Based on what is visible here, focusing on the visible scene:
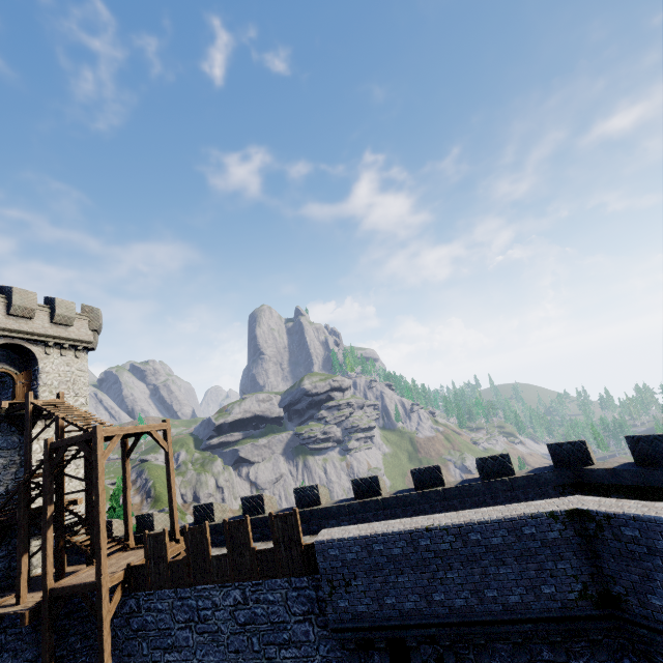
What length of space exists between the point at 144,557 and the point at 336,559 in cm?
853

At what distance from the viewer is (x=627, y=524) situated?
8.37m

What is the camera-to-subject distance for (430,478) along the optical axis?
14.6 meters

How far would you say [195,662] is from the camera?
1242 centimetres

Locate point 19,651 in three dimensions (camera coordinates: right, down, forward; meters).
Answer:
(-12.85, 13.15, 13.64)

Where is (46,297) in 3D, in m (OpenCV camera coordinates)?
(-20.39, -2.41, 23.69)

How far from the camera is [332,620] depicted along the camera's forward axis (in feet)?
35.6

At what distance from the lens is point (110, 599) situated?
1401cm

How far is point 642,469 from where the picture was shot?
1116 cm

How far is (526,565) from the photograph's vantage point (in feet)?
31.1

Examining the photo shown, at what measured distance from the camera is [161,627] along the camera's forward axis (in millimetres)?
13086

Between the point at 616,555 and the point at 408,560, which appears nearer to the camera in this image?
the point at 616,555

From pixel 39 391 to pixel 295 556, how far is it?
67.7ft

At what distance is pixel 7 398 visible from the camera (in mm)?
24750

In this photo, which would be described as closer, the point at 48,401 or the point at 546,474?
the point at 546,474

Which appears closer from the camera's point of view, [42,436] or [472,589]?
[472,589]

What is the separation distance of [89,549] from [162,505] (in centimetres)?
5736

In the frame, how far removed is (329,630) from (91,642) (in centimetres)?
1060

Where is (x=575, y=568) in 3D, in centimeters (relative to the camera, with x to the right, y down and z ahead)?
(673, 653, 915)

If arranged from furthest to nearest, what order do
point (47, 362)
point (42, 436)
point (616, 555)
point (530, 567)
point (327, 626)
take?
1. point (47, 362)
2. point (42, 436)
3. point (327, 626)
4. point (530, 567)
5. point (616, 555)

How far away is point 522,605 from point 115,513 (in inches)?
1255

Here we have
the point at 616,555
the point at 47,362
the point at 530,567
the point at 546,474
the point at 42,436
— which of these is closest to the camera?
the point at 616,555

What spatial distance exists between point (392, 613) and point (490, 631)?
9.20 feet
